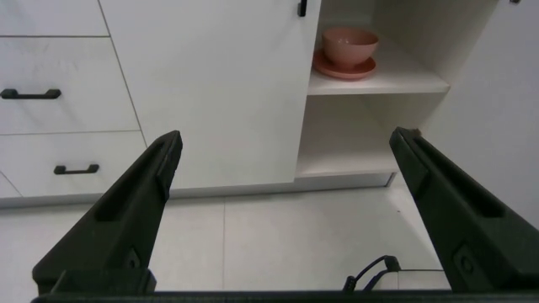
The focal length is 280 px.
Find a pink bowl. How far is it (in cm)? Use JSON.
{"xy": [341, 49], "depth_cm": 66.4}
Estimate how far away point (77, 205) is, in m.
0.836
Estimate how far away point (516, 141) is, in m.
0.546
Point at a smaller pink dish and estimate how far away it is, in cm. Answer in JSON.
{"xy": [362, 70], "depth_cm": 68.1}
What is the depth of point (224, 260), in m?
0.741
